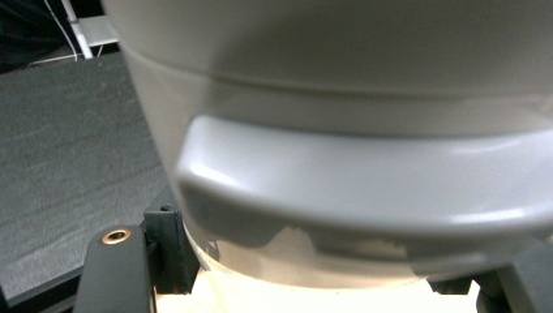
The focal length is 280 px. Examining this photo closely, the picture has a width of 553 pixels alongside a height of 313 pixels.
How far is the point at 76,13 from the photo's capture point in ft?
5.327

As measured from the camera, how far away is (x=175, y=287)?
0.268ft

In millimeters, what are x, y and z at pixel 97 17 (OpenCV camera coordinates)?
(-1061, -823, 1658)

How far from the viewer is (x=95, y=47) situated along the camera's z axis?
1756 mm

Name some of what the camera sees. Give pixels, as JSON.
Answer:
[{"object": "handle", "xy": [365, 188]}]

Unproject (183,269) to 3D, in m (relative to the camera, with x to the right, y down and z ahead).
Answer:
(-0.027, 0.032, 0.080)

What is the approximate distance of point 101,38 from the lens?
172.7 cm

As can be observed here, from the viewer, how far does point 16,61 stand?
5.624ft

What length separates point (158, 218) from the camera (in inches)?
3.07

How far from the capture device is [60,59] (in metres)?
1.848

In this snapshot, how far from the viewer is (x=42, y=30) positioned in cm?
170.7
